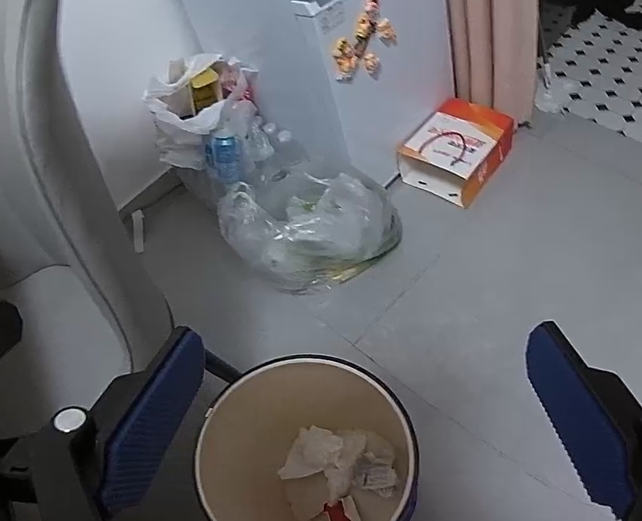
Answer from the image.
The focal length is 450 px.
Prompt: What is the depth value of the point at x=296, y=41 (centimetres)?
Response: 82.9

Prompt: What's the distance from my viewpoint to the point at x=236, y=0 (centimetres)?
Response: 86.1

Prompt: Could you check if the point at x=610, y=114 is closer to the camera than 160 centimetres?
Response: Yes.

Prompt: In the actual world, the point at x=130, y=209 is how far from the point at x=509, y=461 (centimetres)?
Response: 125.8

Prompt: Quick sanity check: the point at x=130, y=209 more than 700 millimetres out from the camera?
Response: Yes.

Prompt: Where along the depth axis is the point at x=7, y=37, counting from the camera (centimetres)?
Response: 31.6

